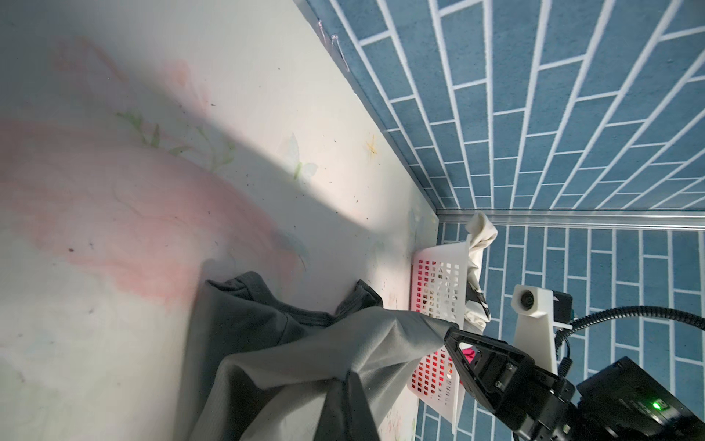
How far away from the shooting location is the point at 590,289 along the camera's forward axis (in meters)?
0.578

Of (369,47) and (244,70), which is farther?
(369,47)

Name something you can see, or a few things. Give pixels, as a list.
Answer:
- ribbed neckline (312,318)

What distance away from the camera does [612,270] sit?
1.853 ft

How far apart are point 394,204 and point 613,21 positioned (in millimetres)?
273

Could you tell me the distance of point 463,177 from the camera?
53.2cm

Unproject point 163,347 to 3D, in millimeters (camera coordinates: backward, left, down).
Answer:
(-137, 100, 55)

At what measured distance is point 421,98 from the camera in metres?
0.328

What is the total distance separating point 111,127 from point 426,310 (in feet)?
1.609

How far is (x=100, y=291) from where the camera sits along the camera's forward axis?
0.114 meters

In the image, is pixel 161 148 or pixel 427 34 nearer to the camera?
pixel 161 148

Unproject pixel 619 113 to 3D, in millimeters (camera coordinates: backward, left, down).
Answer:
(-296, -332, -143)

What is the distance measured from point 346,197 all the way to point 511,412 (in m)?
0.252

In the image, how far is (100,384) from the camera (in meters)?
0.116

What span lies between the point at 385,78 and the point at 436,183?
1.092 feet

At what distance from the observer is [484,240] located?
0.482 meters

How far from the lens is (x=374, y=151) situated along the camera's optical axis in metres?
0.337
